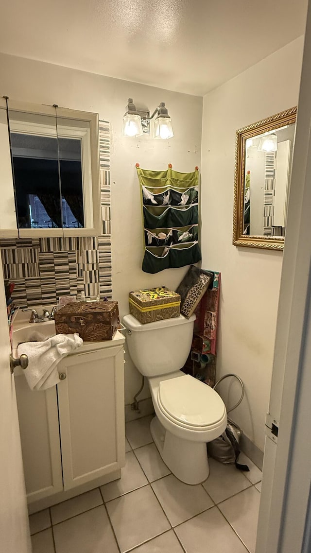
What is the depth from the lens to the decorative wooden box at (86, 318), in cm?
143.7
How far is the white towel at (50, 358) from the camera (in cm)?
129.7
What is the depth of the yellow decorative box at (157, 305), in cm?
184.4
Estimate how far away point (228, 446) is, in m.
1.771
